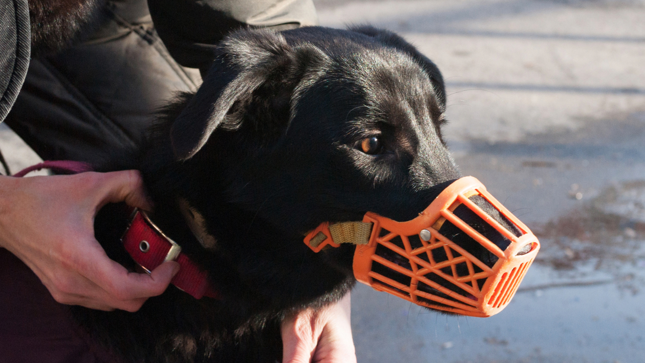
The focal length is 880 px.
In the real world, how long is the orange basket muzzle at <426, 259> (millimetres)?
Roughly 140 millimetres
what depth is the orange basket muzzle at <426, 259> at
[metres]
Roughly 0.552 metres
